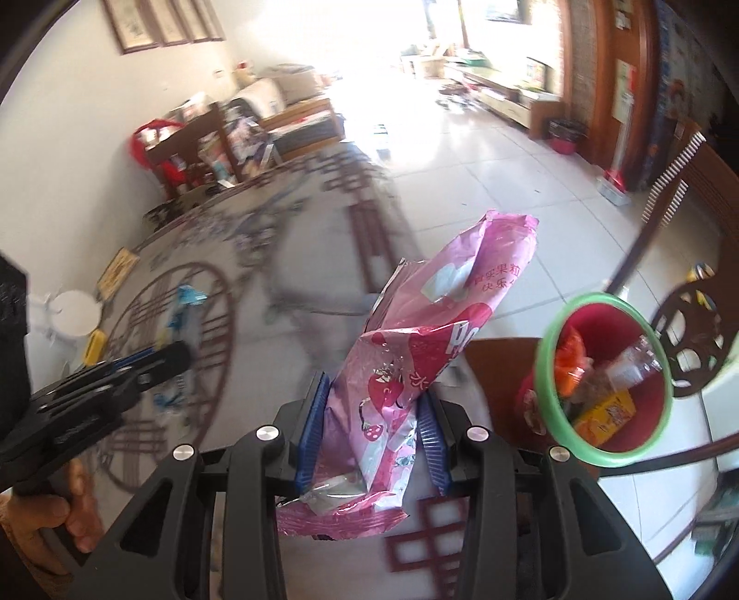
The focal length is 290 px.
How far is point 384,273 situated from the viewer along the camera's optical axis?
33.0 cm

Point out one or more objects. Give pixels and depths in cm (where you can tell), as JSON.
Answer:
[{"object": "pink strawberry snack bag", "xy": [415, 351], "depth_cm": 9.5}, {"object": "white cup", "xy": [74, 314]}, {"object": "wooden chair", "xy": [683, 333]}]

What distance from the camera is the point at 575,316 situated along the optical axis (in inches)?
12.99

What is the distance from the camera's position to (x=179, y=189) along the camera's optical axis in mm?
930

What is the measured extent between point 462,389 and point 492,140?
2357 mm

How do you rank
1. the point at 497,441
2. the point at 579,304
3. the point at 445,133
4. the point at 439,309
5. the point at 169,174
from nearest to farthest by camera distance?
1. the point at 497,441
2. the point at 439,309
3. the point at 579,304
4. the point at 169,174
5. the point at 445,133

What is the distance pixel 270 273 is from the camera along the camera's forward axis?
0.379 metres

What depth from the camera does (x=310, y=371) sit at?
0.929 feet

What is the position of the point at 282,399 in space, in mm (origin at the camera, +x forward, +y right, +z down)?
(274, -90, 90)

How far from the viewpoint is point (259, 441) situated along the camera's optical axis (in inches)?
2.84

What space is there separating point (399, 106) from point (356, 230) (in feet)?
10.360

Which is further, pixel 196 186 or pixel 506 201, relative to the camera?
pixel 506 201

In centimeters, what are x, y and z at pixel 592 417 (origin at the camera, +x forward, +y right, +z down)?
(31.1, 33.9, 16.2)

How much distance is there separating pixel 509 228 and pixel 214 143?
4.919 feet

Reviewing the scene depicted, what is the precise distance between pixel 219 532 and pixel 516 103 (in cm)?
292.4

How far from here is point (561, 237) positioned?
1194mm

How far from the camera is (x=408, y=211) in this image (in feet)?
5.013

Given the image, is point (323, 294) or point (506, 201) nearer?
point (323, 294)
